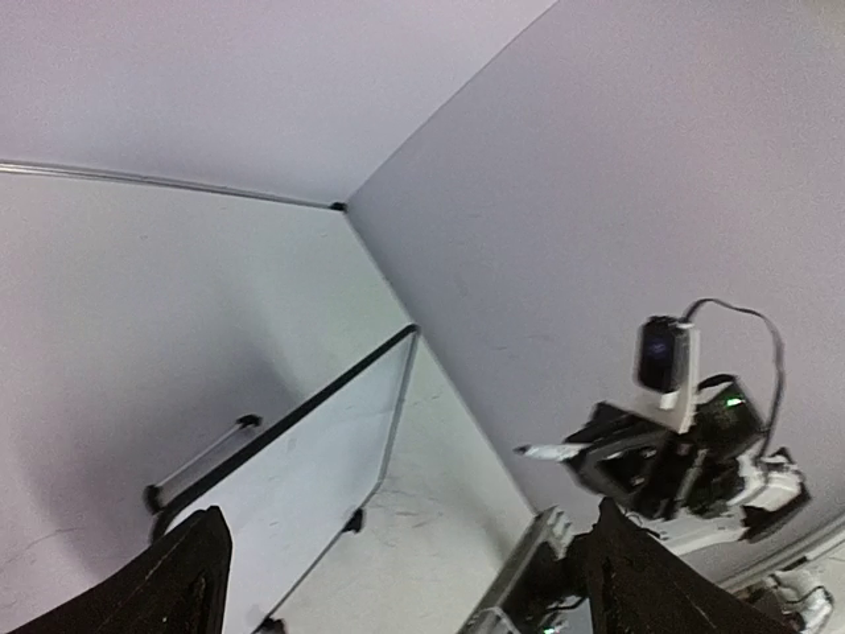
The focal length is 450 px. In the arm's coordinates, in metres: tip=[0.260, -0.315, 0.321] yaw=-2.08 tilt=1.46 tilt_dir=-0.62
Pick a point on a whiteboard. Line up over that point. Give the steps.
Whiteboard: at (288, 492)
Spot straight below the gripper: (115, 630)
Offset right in the image ≈ 0.050 m
Offset up in the image ≈ 0.106 m
Image right, in the arm's axes = (cos(yaw), sin(yaw)) = (cos(-2.08), sin(-2.08)) = (-0.487, -0.873)
Image up, in the arm's axes = (-sin(yaw), cos(yaw)) = (0.873, -0.487)
Move = offset right × image right + offset up × image up = 0.050 × (-0.487, -0.873) + 0.106 × (0.873, -0.487) = (0.068, -0.095) m
Target = tip + move = (0.260, -0.315) + (0.068, -0.095) = (0.328, -0.410) m
Distance to move = √(0.068² + (-0.095)²) = 0.117 m
Lined up already (within 0.02 m)? 0.117 ≥ 0.02, so no
